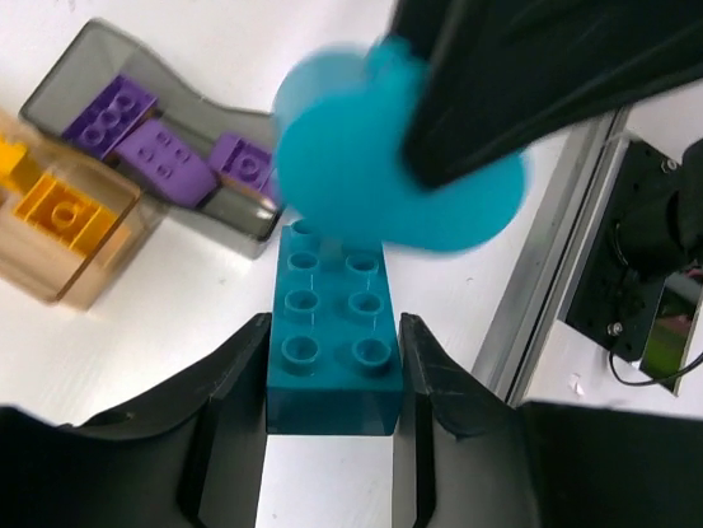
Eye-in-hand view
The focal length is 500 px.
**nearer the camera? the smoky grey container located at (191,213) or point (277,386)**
point (277,386)

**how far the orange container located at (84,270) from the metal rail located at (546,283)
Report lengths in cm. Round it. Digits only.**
34

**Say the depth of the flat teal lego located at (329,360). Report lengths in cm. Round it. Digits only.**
12

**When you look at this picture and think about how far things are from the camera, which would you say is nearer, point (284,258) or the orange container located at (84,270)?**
point (284,258)

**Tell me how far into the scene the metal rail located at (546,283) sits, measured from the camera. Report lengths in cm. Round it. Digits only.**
41

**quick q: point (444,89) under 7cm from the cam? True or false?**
false

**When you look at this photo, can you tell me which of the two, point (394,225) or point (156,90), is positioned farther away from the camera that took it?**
point (156,90)

